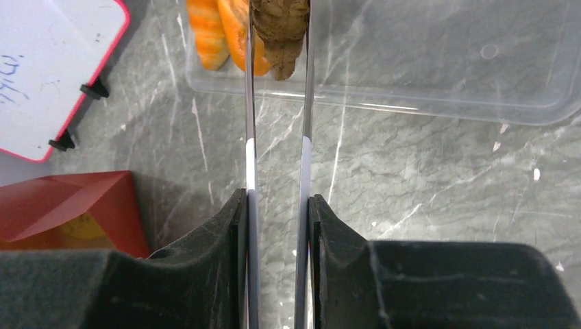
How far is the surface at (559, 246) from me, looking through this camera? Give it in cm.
20.7 centimetres
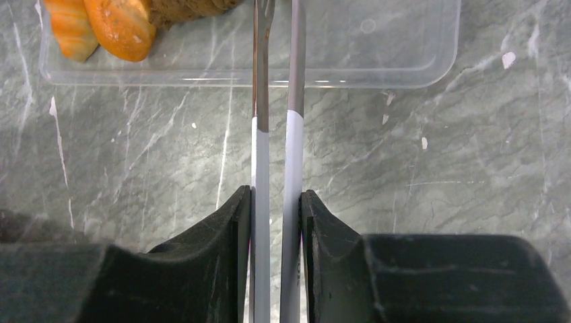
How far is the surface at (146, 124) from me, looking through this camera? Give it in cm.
27.4 centimetres
